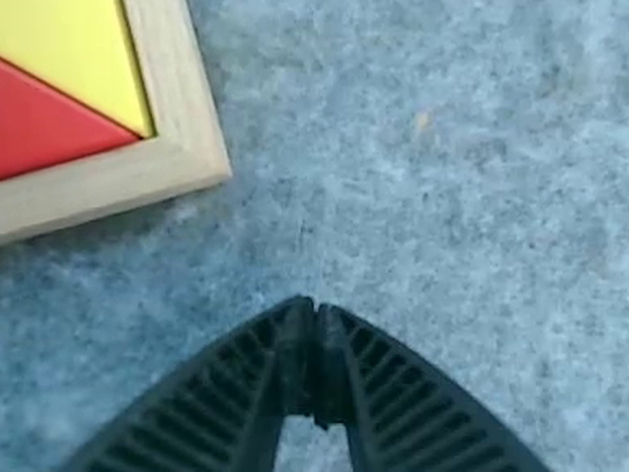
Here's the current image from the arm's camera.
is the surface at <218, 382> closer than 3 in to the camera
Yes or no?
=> No
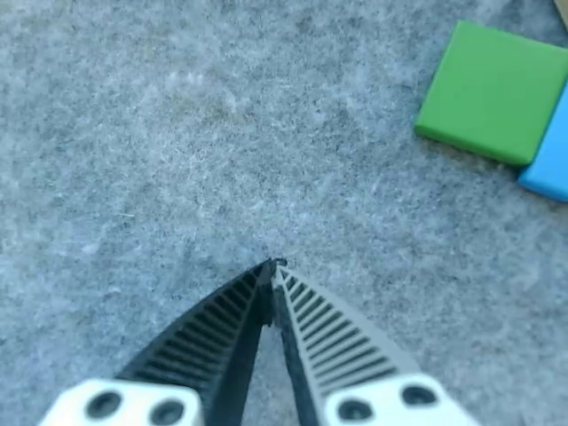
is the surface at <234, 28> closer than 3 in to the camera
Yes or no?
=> No
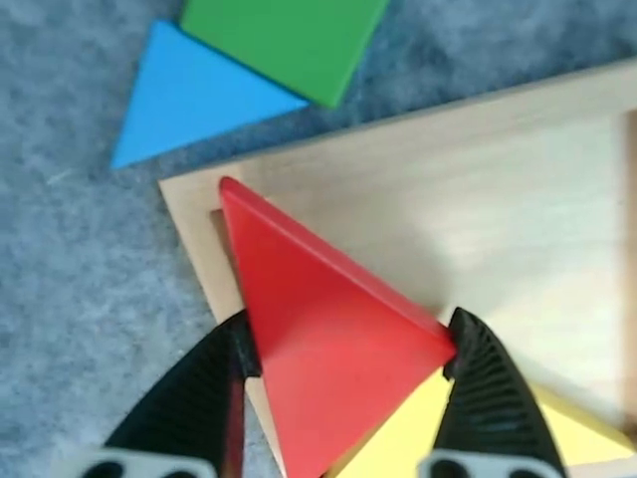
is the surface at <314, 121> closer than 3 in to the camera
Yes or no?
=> No
